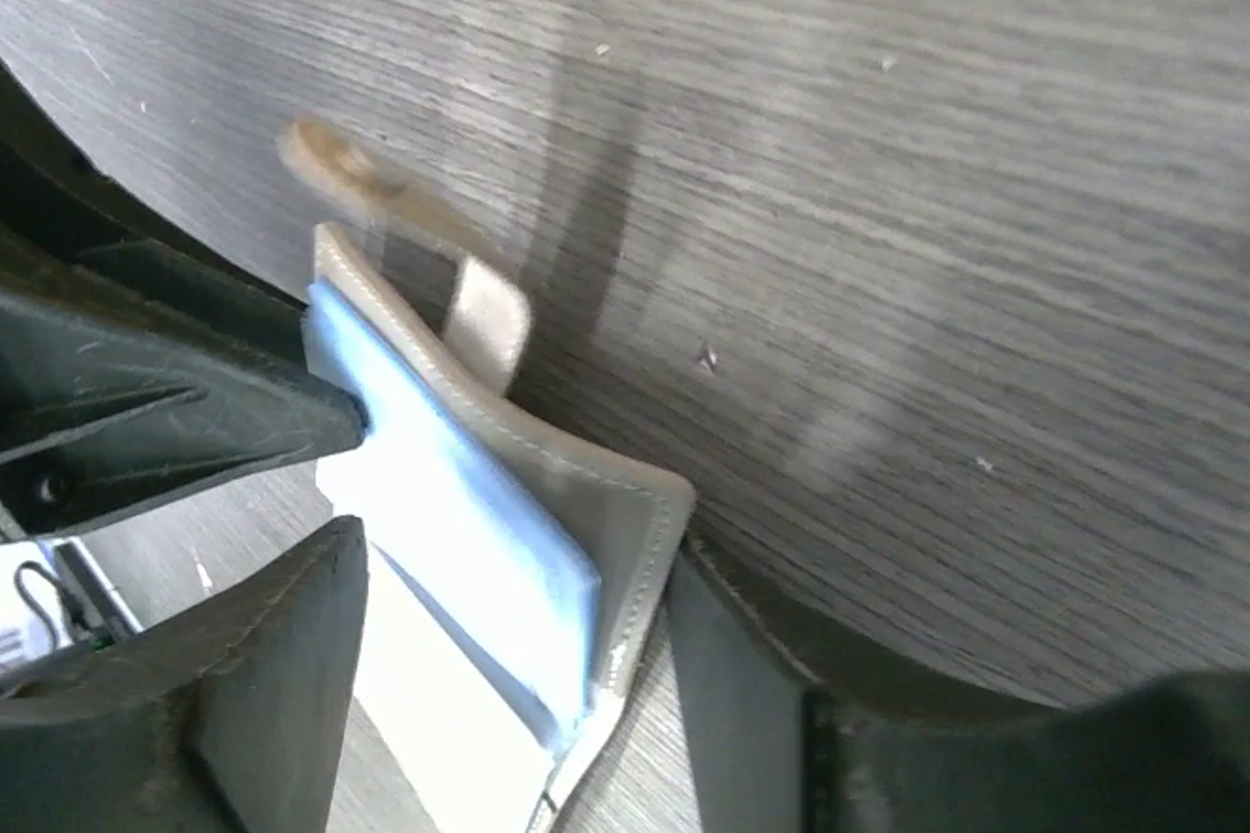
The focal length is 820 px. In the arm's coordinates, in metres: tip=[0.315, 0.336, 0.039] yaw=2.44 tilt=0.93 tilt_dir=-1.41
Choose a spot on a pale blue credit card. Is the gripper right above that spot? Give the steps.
Pale blue credit card: pixel (474, 542)
Where the gripper would land: (533, 526)
Offset right in the image: about -0.019 m
Offset up in the image: about -0.010 m
Image right, in the arm's axes = (cos(yaw), sin(yaw)) = (cos(2.44), sin(2.44)) = (-0.764, 0.645)
Image up, in the arm's axes = (-sin(yaw), cos(yaw)) = (-0.645, -0.764)
Move = offset right * image right + offset up * image up = -0.019 * (-0.764, 0.645) + (-0.010) * (-0.645, -0.764) = (0.021, -0.005) m
Goal = tip + move = (0.315, 0.336) + (0.021, -0.005) = (0.336, 0.331) m
Length of the move = sqrt(0.021^2 + (-0.005)^2) = 0.022 m
Lined up (within 0.02 m)? 0.022 >= 0.02, so no
